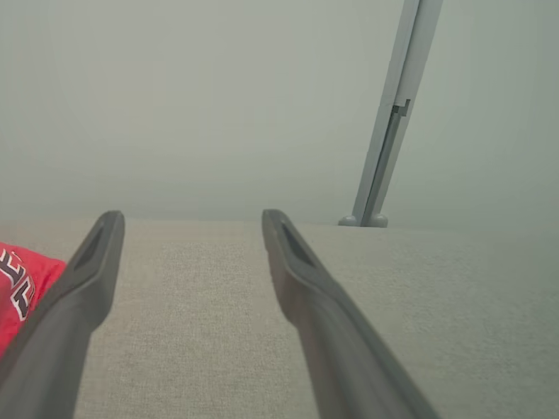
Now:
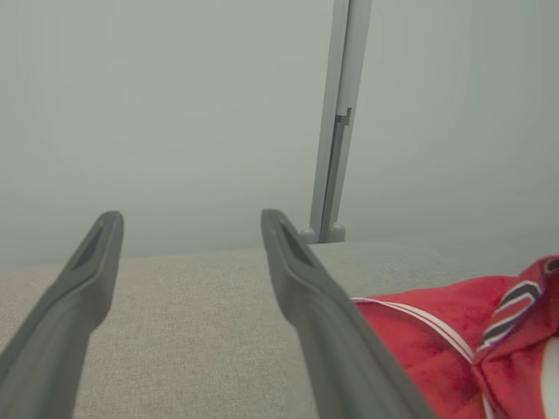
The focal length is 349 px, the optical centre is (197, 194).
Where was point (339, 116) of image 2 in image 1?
[396, 106]
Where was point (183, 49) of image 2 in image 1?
[250, 26]
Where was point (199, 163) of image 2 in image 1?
[251, 138]
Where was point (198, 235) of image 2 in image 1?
[242, 208]
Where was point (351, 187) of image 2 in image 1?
[399, 178]
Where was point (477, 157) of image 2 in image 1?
[535, 161]
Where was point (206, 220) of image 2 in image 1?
[251, 194]
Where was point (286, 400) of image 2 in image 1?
hidden
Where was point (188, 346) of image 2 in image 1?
[242, 292]
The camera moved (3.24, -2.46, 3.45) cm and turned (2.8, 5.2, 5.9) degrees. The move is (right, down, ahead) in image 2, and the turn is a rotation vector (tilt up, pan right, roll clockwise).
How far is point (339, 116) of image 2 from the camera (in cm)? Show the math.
Match in image 1: (396, 106)
Lens distortion: small
With the camera's turn undone = (396, 106) rotated by (-2.8, -5.2, -5.9) degrees = (345, 110)
Disparity in x = 345 − 339 = 6 px, too small to triangulate
Depth by eye ≈ 71.3 cm
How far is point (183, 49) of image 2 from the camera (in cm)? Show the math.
Match in image 1: (250, 26)
Lens distortion: small
With the camera's turn undone = (250, 26) rotated by (-2.8, -5.2, -5.9) degrees = (201, 45)
Disparity in x = 201 − 183 = 18 px
Pixels from centre = 201 − 197 = 4 px
Depth = (focal length × move right − pixels from centre × move ahead) / disparity = (349 × 3.24 − 4 × 3.45) / 18 = (1130.76 − 13.8) / 18 = 1116.96 / 18 = 62.1 cm
